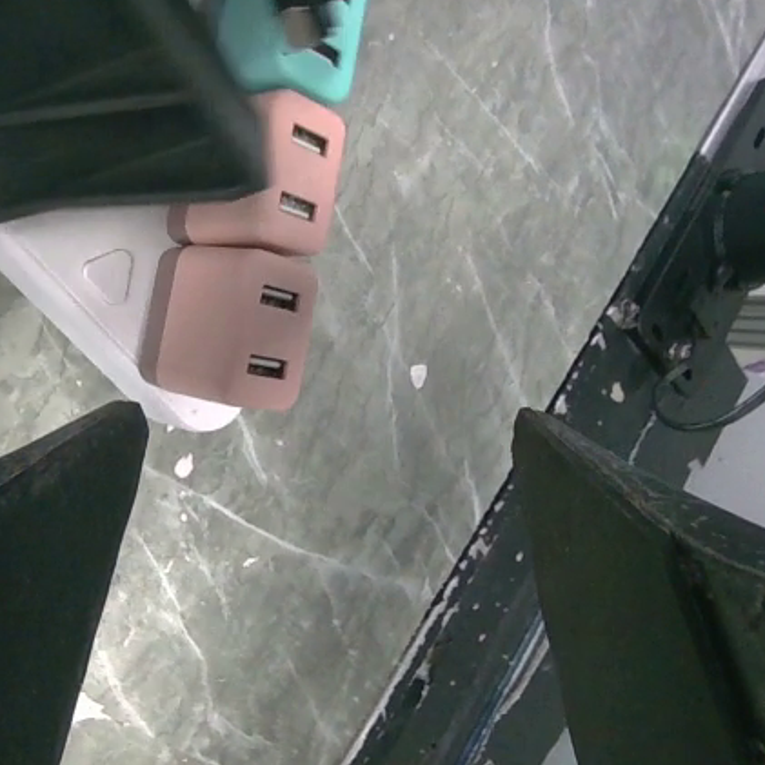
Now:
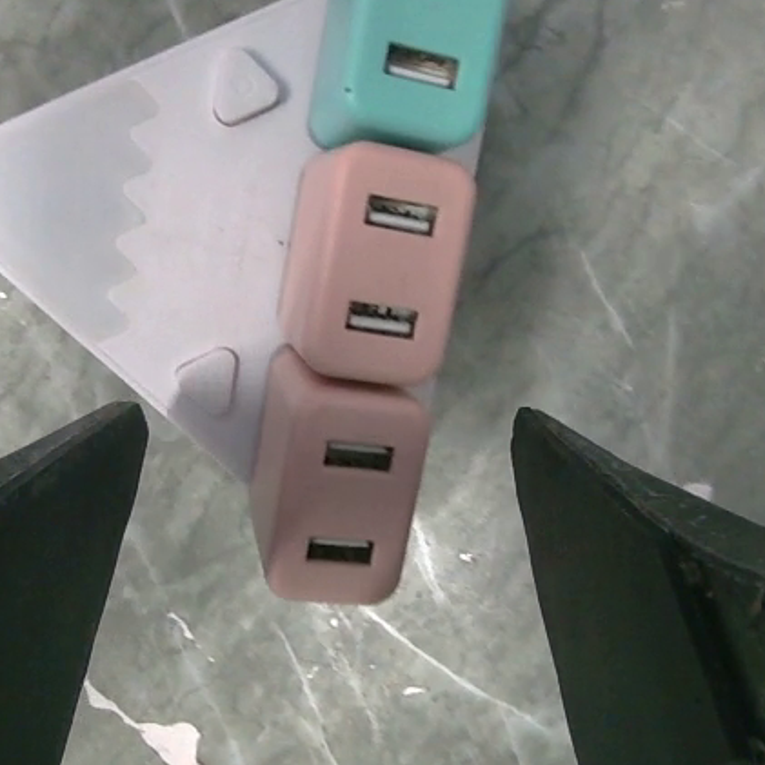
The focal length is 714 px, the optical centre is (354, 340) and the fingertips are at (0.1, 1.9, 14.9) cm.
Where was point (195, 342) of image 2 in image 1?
[98, 244]
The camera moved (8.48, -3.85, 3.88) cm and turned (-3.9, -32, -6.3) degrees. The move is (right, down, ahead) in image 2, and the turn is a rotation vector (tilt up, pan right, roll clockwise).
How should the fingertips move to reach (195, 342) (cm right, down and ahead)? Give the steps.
In image 1: (98, 244)
Lens distortion: small
Corrected for the turn = (98, 244) rotated by (3.9, 32, 6.3) degrees = (523, 192)
Parallax in x = 523 - 195 = 328 px
Pixels from centre = 523 - 354 = 169 px
Depth = (focal length * move right - pixels from centre * move ahead) / parallax = (714 * 8.48 - 169 * 3.88) / 328 = (6054.72 - 655.72) / 328 = 5399 / 328 = 16.5 cm
Right of the camera = (x - centre x) * depth / focal length = (195 - 354) * 16.5 / 714 = -3.7 cm
Down from the camera = (y - centre y) * depth / focal length = (342 - 340) * 16.5 / 714 = 0.0 cm
Offset = (right, down, depth) - fingertips = (-3.7, 0.0, 16.5) - (0.1, 1.9, 14.9) = (-3.8, -1.9, 1.6) cm
Between the fingers? no
